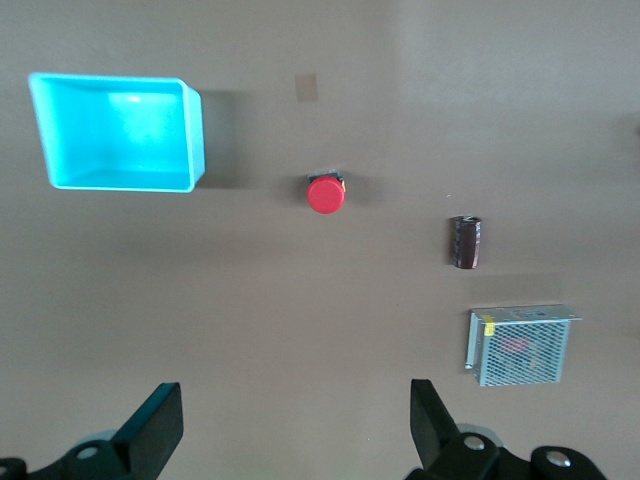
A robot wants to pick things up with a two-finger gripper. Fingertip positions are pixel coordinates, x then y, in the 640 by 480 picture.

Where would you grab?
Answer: [[445, 241], [482, 240]]

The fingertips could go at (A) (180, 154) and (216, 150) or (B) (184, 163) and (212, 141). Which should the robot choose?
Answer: A

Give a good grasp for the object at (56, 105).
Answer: [[127, 164], [131, 200]]

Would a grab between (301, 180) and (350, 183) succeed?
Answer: Yes

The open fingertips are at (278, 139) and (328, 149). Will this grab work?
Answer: No

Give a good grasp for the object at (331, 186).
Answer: [[298, 194], [352, 187]]

